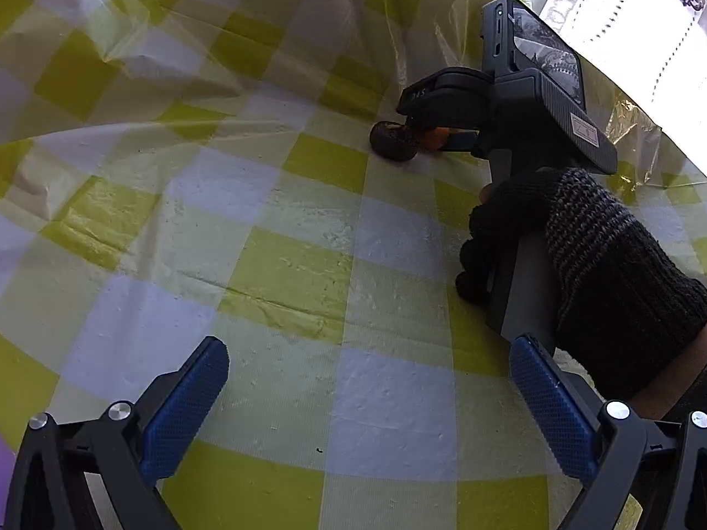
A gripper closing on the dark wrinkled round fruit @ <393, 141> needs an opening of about 4.0 cm.
